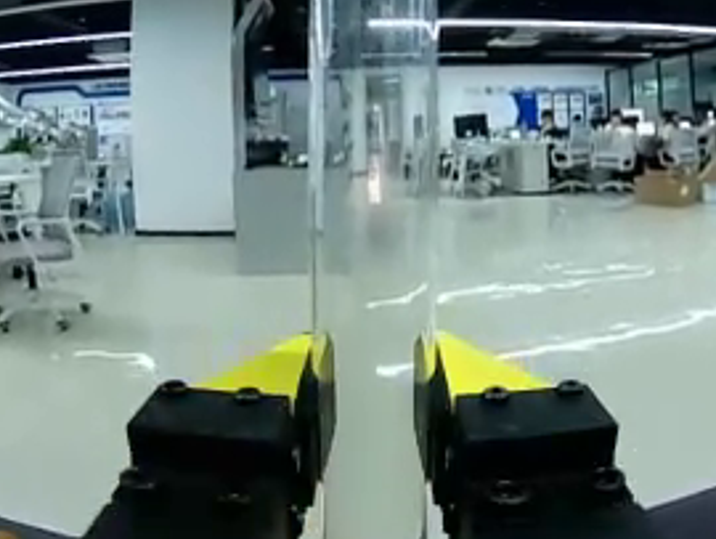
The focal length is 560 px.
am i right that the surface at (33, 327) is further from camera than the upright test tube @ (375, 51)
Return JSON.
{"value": true}
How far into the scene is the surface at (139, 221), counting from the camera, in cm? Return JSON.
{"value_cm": 496.6}
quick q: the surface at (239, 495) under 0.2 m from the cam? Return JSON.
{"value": true}
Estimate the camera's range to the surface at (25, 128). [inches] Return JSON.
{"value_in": 155.0}
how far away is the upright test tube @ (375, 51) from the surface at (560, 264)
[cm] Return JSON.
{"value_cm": 398.9}
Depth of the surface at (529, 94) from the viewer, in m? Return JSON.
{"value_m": 5.252}
